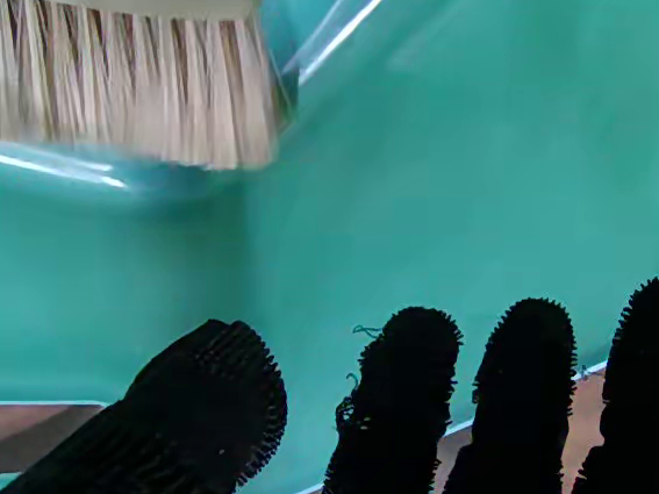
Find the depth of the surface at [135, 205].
Around 27.8 centimetres.

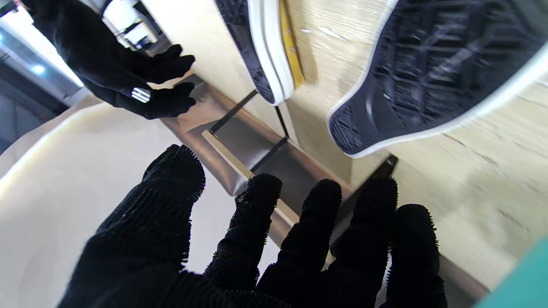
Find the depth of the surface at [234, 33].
Around 29.0 centimetres.

